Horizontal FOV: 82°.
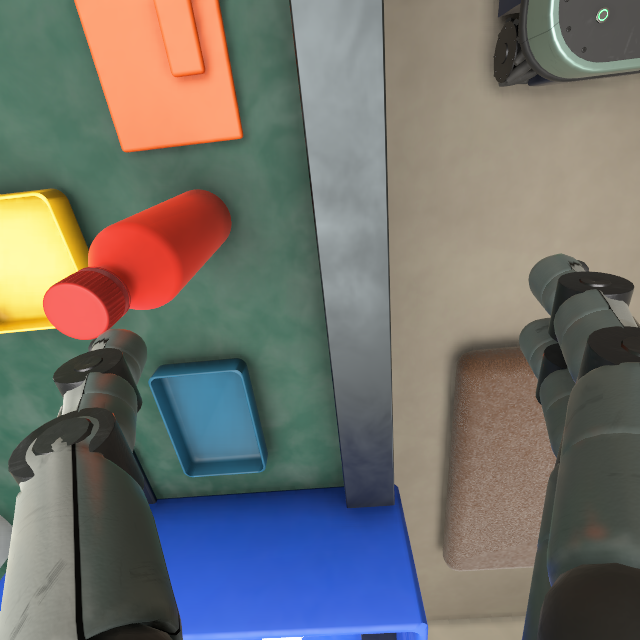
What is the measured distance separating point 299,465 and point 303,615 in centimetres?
15.2

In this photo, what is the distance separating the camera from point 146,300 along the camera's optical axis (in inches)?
7.85

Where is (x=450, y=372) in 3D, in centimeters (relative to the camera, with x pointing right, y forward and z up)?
(45.5, 127.5, -18.3)

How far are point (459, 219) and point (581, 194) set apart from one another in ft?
1.079

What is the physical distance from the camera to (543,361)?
0.108m

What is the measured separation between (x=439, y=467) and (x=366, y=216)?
145.0cm

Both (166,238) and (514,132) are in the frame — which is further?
(514,132)

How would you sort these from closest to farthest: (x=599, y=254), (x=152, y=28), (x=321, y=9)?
(x=321, y=9)
(x=152, y=28)
(x=599, y=254)

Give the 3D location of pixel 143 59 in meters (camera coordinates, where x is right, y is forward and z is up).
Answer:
(-0.129, 0.268, 0.191)

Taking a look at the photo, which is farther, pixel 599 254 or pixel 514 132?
pixel 599 254

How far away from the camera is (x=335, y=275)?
0.315 metres

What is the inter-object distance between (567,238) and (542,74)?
1.595 feet

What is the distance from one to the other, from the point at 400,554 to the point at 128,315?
386mm

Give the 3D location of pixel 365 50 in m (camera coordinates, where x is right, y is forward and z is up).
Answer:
(0.030, 0.243, 0.179)

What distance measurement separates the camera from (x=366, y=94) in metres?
0.254

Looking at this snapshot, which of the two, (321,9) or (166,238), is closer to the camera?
(166,238)

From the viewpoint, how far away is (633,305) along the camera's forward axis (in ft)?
3.785

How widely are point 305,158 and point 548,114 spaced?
3.039 feet

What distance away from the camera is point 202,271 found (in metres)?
0.351

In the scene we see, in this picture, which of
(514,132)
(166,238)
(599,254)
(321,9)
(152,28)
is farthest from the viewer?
(599,254)

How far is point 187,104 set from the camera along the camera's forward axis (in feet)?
0.921

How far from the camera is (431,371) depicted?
1274 millimetres

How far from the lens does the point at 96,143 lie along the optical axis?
301 mm
